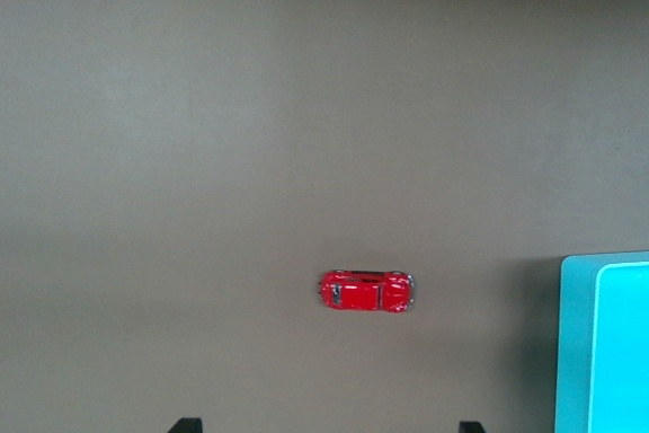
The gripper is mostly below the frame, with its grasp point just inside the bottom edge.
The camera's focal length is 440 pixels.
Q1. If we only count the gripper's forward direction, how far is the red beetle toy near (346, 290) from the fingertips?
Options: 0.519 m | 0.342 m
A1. 0.342 m

